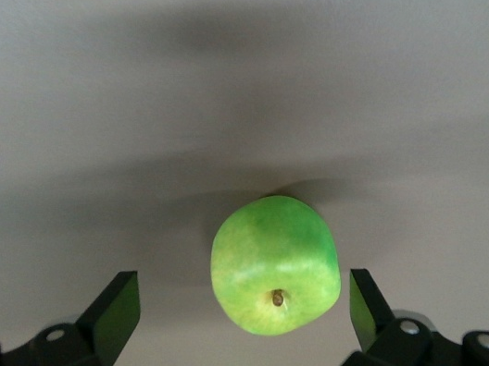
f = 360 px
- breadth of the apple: 7.8 centimeters
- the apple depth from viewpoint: 19.5 centimeters
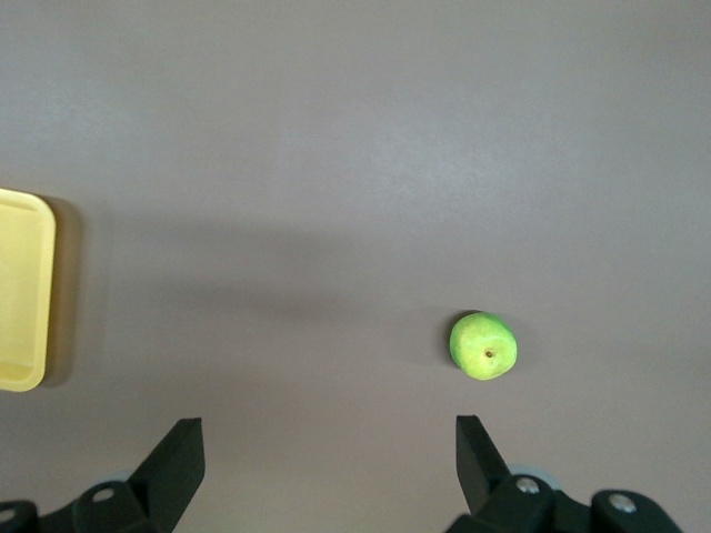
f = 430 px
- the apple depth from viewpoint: 51.2 centimeters
